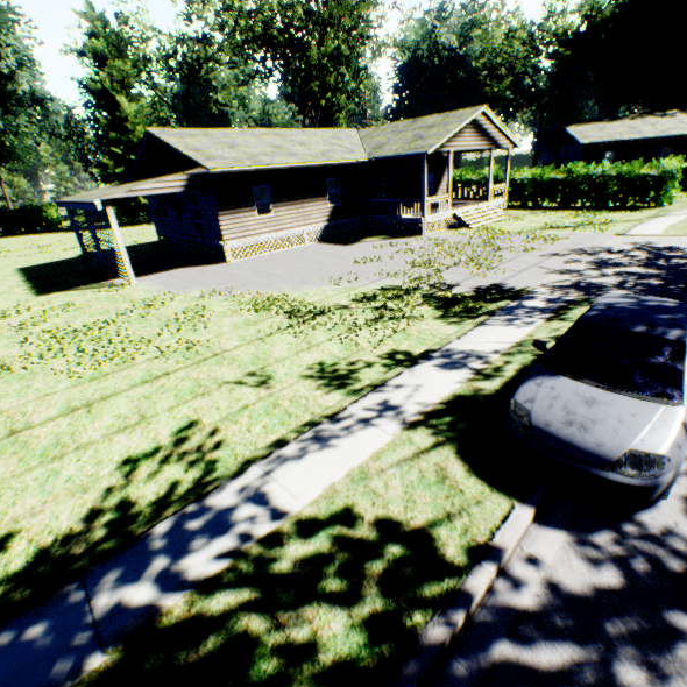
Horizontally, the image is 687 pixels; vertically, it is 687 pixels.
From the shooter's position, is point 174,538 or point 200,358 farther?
point 200,358

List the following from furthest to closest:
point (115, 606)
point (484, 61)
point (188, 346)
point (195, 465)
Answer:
point (484, 61), point (188, 346), point (195, 465), point (115, 606)

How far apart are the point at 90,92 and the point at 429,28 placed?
172ft

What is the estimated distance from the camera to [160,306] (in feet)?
44.2

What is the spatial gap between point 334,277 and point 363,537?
1184 cm

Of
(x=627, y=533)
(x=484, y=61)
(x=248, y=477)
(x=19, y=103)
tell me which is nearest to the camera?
(x=627, y=533)

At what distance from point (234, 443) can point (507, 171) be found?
28.2 meters

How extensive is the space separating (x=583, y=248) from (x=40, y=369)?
64.8ft

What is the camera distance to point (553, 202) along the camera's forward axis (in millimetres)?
28493

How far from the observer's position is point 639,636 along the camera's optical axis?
10.8 feet

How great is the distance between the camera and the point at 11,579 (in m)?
4.36

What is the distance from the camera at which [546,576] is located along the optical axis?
3.81 m

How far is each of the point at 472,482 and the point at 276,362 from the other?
5180mm

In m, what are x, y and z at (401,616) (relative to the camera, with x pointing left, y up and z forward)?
(-0.54, -2.54, 3.51)

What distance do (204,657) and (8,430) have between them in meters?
6.38

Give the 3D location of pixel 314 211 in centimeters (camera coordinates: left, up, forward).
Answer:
(169, 790, 2209)

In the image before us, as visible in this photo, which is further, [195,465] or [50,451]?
[50,451]

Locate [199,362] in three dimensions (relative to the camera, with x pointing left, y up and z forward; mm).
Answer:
(3451, -451, 9032)

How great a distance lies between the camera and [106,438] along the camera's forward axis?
6.62 m

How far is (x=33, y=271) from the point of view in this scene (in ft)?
71.9

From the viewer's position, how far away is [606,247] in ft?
51.6

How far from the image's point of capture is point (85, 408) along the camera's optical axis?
299 inches

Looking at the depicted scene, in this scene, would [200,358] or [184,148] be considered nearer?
[200,358]
